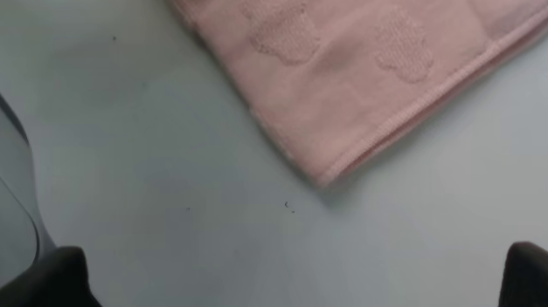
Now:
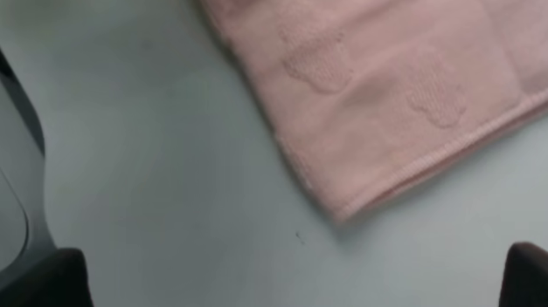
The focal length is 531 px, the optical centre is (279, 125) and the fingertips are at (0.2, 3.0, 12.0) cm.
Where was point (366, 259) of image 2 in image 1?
[356, 219]
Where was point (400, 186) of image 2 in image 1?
[379, 144]
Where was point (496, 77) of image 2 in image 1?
[460, 26]
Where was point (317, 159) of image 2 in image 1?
[294, 129]
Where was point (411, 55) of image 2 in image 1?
[374, 16]
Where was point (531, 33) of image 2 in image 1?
out of view
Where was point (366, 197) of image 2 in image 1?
[347, 160]
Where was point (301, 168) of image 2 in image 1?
[279, 140]
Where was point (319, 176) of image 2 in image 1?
[298, 145]
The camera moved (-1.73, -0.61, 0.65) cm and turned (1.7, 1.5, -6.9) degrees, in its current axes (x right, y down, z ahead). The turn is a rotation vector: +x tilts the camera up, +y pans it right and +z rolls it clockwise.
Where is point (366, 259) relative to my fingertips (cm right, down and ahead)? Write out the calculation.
Same point in image 1: (356, 219)
Lens distortion: small
With the camera's turn undone = (356, 219) rotated by (-1.7, -1.5, 6.9) degrees = (329, 243)
Parallax in x = 329 - 366 = -37 px
Pixels from centre = 329 - 279 = 50 px
Depth = (focal length * move right - pixels from centre * move ahead) / parallax = (531 * (-1.73) - 50 * 0.65) / (-37) = (-918.63 - 32.5) / (-37) = -951.13 / (-37) = 25.7 cm
Right of the camera = (x - centre x) * depth / focal length = (366 - 279) * 25.7 / 531 = 4.2 cm
Down from the camera = (y - centre y) * depth / focal length = (259 - 125) * 25.7 / 531 = 6.5 cm
From the fingertips = (right, down, depth) - fingertips = (4.2, 6.5, 25.7) - (0.2, 3.0, 12.0) = (4.0, 3.5, 13.7) cm
Between the fingers? no
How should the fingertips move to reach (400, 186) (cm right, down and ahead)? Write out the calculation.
Same point in image 1: (379, 144)
Lens distortion: small
With the camera's turn undone = (379, 144) rotated by (-1.7, -1.5, 6.9) degrees = (361, 171)
Parallax in x = 361 - 400 = -39 px
Pixels from centre = 361 - 279 = 82 px
Depth = (focal length * move right - pixels from centre * move ahead) / parallax = (531 * (-1.73) - 82 * 0.65) / (-39) = (-918.63 - 53.3) / (-39) = -971.93 / (-39) = 24.9 cm
Right of the camera = (x - centre x) * depth / focal length = (400 - 279) * 24.9 / 531 = 5.7 cm
Down from the camera = (y - centre y) * depth / focal length = (186 - 125) * 24.9 / 531 = 2.9 cm
From the fingertips = (right, down, depth) - fingertips = (5.7, 2.9, 24.9) - (0.2, 3.0, 12.0) = (5.5, -0.1, 12.9) cm
Between the fingers? no
